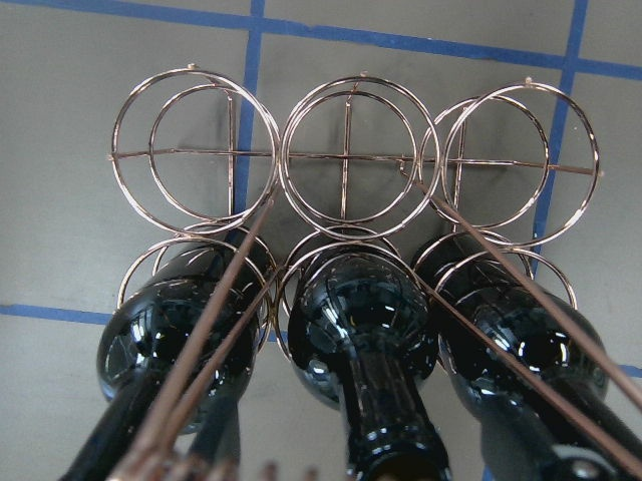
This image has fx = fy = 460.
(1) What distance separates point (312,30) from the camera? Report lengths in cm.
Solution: 34.0 cm.
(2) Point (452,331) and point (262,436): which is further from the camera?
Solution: Point (262,436).
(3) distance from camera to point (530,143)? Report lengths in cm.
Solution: 35.7 cm.
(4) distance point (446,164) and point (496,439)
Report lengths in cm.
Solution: 25.2 cm.
